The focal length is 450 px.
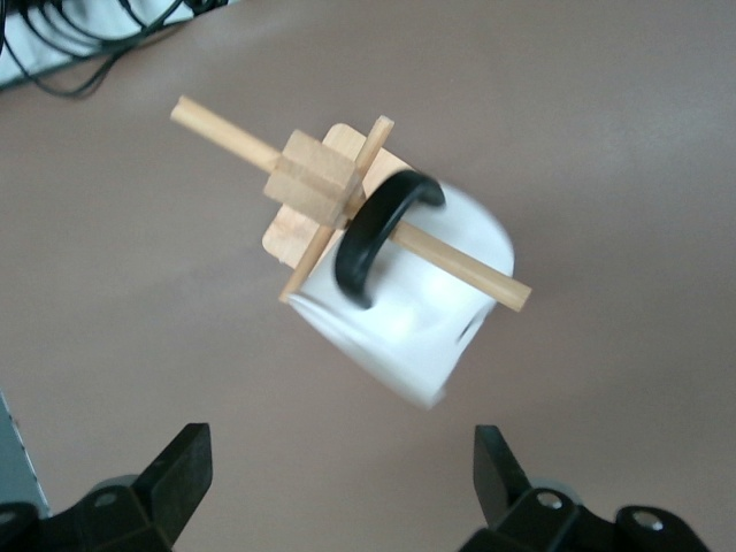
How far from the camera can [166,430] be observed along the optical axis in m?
0.52

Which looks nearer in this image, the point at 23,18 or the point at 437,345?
the point at 437,345

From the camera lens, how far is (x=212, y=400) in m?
0.52

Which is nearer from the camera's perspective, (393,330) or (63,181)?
(393,330)

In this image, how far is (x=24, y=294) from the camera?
515 mm

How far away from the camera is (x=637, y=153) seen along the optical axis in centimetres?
48.2

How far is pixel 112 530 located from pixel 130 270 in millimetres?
478

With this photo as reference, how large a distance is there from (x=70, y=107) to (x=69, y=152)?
50mm

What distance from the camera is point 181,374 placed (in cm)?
51.6

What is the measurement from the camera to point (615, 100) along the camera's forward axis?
1.571 feet

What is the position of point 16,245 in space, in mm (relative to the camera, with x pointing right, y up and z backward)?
(-411, 41, -512)

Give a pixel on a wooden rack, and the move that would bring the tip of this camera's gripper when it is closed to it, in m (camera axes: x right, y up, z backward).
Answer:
[312, 190], offset (-0.011, 0.095, 0.004)

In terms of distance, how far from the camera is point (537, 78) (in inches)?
18.90

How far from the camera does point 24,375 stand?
1.713 ft

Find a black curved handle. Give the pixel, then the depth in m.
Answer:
(366,236), 0.176 m

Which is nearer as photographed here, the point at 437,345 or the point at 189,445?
the point at 189,445

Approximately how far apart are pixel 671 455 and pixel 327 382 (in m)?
0.40

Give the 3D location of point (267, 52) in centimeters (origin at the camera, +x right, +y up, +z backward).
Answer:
(-11.5, 25.2, -48.8)

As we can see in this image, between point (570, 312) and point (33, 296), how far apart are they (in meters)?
0.62
